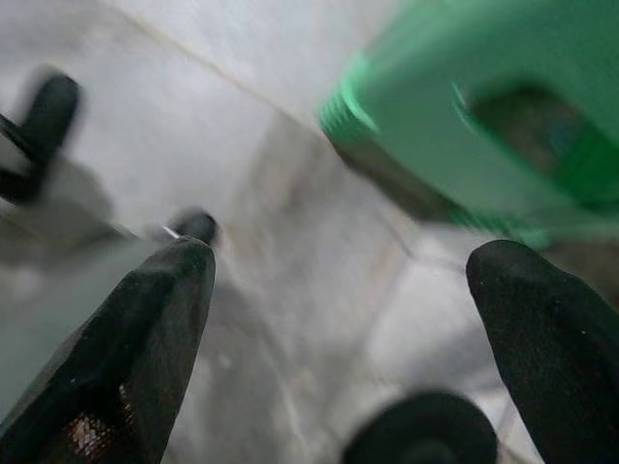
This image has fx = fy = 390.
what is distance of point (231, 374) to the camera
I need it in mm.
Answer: It's about 640 mm away.
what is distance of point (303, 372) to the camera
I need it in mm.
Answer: It's about 658 mm away.
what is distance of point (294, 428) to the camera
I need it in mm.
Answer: It's about 671 mm away.
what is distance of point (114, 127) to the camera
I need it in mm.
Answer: It's about 577 mm away.
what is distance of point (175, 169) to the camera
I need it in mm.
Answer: It's about 596 mm away.
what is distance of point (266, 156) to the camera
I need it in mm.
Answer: It's about 609 mm away.
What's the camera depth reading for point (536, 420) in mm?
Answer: I'd estimate 76 mm.
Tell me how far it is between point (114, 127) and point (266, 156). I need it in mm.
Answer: Straight line: 224 mm.
